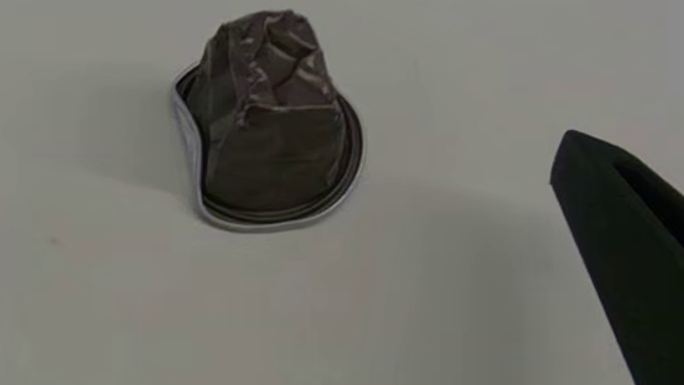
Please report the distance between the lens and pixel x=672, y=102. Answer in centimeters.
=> 17.6 centimeters
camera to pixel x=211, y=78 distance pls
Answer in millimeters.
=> 131 millimeters
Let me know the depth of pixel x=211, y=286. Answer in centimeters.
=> 13.7 centimeters
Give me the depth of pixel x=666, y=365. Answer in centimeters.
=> 10.1 centimeters
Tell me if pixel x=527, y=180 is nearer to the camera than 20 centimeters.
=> yes
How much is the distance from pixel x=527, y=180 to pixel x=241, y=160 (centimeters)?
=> 6.0 centimeters
